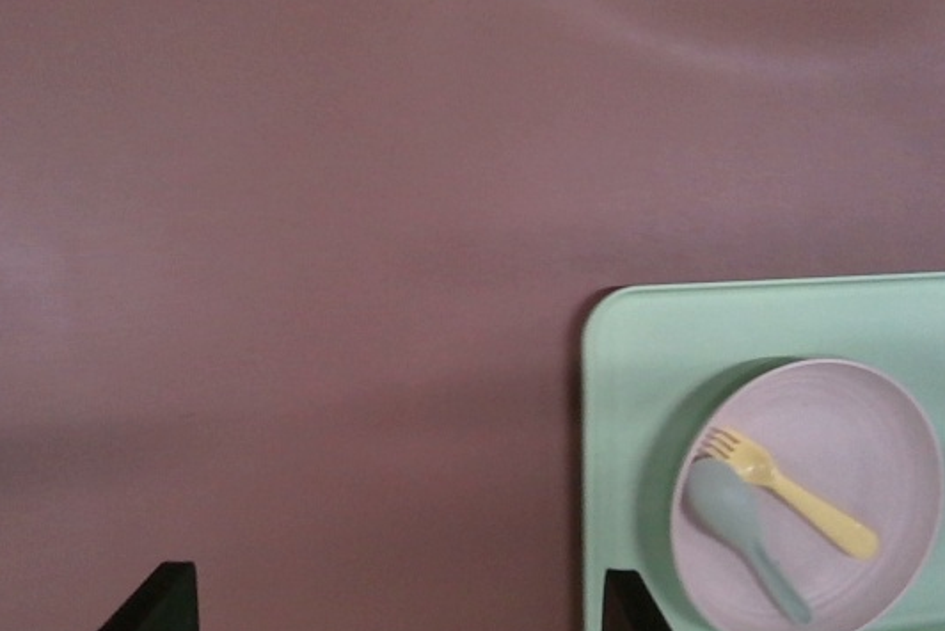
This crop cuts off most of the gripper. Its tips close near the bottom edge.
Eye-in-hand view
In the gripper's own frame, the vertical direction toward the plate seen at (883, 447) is down.
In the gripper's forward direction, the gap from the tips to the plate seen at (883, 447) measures 0.294m.
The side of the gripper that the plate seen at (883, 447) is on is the right.
